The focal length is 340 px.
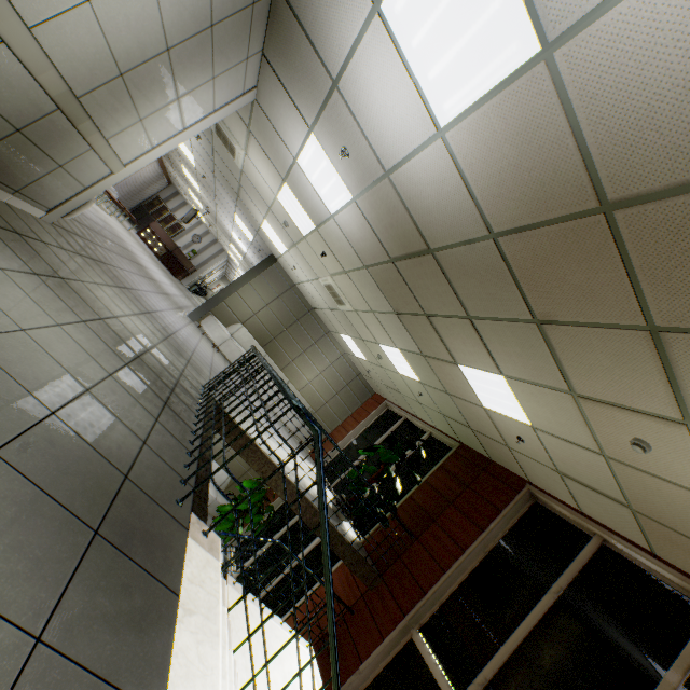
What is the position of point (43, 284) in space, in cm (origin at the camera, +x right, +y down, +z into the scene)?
(-250, -51, 287)

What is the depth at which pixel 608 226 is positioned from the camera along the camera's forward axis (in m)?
2.32

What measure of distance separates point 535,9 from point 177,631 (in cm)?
353

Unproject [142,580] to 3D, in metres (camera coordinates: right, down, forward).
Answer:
(-0.87, 1.02, 1.49)

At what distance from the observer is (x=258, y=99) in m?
5.05

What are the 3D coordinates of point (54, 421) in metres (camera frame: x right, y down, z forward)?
(-1.47, 0.38, 1.74)

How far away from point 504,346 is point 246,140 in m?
5.91

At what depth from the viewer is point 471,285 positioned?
3.93 metres

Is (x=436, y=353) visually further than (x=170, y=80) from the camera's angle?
Yes

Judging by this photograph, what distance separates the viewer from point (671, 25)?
1533 mm

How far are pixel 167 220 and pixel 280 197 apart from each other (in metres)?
16.4

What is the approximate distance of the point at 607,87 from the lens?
1.85 meters

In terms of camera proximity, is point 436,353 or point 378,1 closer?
point 378,1

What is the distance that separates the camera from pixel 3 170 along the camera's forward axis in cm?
317

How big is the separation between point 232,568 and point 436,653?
21.3 ft

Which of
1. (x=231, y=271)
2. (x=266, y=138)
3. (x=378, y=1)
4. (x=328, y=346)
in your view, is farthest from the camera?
(x=231, y=271)

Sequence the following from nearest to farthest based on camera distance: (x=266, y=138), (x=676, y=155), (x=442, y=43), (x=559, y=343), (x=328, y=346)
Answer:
(x=676, y=155)
(x=442, y=43)
(x=559, y=343)
(x=266, y=138)
(x=328, y=346)

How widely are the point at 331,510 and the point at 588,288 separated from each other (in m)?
6.54

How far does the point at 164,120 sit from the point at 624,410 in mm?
5935

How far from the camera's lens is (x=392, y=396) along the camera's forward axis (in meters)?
11.1

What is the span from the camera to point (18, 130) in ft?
9.46

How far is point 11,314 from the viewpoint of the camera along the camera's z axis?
2.11 meters

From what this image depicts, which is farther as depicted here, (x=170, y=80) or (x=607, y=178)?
(x=170, y=80)
